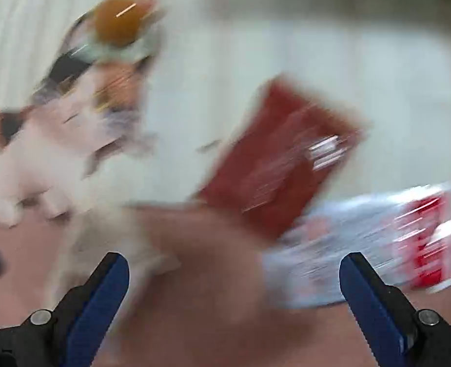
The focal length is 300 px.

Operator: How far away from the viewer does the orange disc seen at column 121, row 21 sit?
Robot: Approximately 186 mm
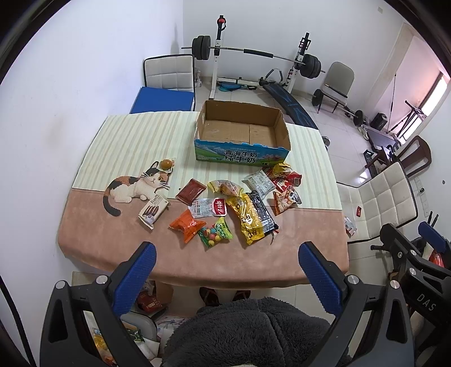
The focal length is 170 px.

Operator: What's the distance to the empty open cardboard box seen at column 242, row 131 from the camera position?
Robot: Approximately 728 mm
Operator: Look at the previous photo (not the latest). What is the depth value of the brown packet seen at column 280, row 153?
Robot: Approximately 179 mm
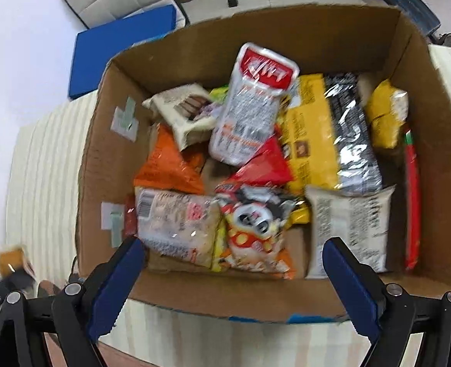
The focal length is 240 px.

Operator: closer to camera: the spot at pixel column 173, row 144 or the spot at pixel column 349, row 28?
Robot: The spot at pixel column 349, row 28
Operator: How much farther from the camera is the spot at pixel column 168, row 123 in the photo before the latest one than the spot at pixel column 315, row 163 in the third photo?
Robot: 520 mm
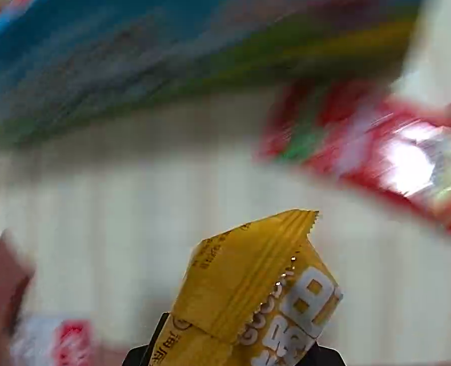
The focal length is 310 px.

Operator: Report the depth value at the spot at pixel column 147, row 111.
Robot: Approximately 187 mm
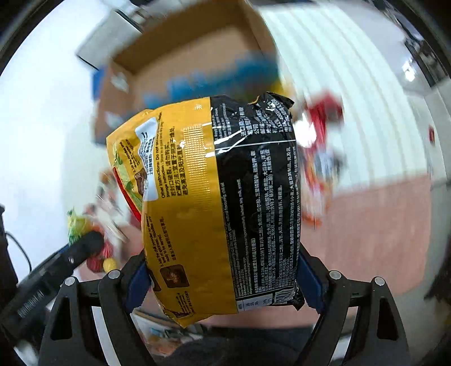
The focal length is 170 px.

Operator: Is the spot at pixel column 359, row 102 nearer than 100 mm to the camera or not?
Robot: No
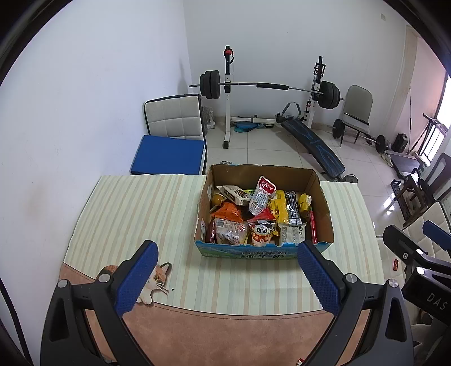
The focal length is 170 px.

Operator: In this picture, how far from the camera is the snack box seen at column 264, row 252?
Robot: Approximately 386 mm
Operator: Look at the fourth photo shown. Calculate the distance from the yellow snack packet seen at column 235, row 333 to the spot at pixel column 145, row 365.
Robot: Approximately 33 mm
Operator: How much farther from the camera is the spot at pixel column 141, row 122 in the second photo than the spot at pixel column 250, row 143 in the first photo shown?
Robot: 549 mm
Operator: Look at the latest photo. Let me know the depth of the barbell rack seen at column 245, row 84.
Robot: Approximately 1548 mm
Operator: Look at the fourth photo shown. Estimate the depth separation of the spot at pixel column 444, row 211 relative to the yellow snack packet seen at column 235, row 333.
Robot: Approximately 63 mm
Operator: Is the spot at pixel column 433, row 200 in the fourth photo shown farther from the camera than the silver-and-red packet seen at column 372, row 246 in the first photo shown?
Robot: No
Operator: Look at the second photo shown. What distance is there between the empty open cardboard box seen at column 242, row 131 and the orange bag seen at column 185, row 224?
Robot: Approximately 469 mm
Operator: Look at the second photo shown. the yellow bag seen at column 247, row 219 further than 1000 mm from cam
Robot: No
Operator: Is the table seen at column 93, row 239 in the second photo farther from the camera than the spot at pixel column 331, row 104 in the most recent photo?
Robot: No
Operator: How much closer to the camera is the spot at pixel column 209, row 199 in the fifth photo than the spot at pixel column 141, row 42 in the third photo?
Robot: 136 mm
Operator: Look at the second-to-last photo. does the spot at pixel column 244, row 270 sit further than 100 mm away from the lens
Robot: No
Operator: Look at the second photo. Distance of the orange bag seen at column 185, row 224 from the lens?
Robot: Approximately 501 mm
